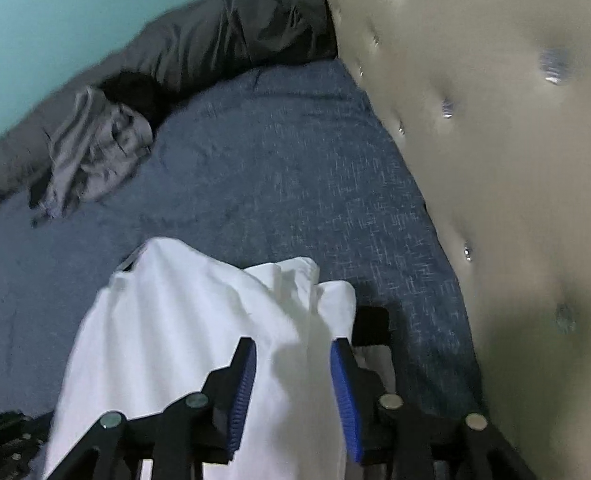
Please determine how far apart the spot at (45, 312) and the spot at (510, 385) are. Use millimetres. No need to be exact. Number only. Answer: 719
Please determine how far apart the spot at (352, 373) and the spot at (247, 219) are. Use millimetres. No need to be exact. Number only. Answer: 319
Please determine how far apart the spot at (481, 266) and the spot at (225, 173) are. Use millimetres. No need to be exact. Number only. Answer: 389
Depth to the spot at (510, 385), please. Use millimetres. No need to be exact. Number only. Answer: 158
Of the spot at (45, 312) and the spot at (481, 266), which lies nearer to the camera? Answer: spot at (481, 266)
